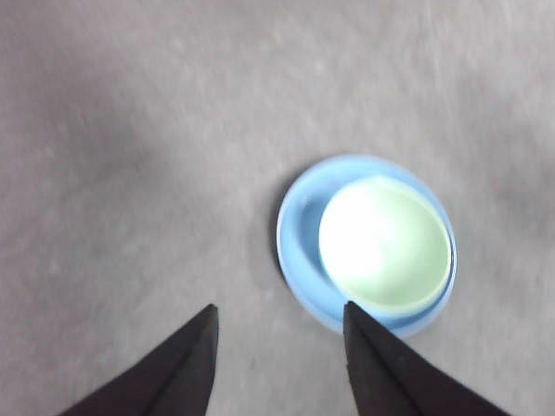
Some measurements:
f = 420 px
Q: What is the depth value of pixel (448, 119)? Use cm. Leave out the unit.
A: 55.9
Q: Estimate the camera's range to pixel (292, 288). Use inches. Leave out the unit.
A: 16.3
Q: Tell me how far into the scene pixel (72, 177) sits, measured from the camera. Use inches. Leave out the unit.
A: 17.3
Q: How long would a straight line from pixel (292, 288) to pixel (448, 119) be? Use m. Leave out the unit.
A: 0.322
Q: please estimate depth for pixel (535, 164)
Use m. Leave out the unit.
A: 0.558
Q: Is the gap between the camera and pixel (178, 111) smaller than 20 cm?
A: no
